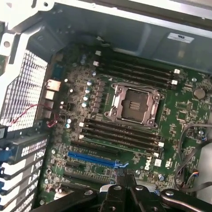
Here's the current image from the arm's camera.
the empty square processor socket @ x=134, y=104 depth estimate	32.6 cm.
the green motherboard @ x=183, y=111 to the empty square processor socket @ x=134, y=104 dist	9.4 cm.
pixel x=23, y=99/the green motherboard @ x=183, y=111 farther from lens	The green motherboard @ x=183, y=111.
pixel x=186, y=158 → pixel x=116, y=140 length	12.8 cm.
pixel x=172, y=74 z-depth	31.1 cm.
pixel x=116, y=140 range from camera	32.7 cm.
